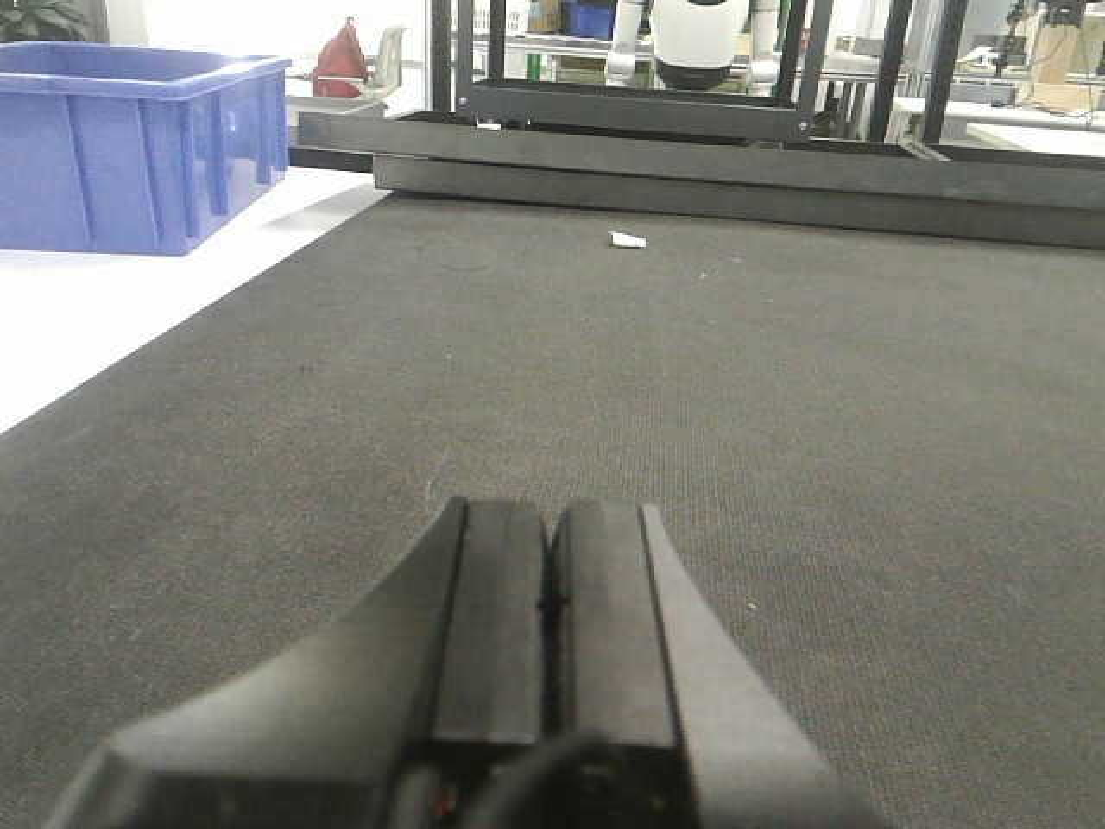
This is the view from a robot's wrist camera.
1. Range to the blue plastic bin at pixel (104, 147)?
Around 790 millimeters
